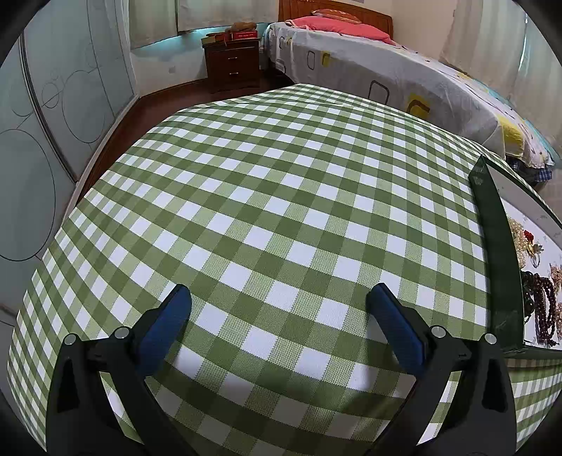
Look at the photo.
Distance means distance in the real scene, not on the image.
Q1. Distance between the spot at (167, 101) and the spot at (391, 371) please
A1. 218.2cm

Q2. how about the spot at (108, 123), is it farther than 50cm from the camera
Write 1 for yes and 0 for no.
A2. 1

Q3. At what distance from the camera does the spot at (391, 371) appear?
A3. 8.4cm

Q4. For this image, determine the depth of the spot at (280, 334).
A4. 10.0cm

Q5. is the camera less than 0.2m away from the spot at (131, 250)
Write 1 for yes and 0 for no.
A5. 1

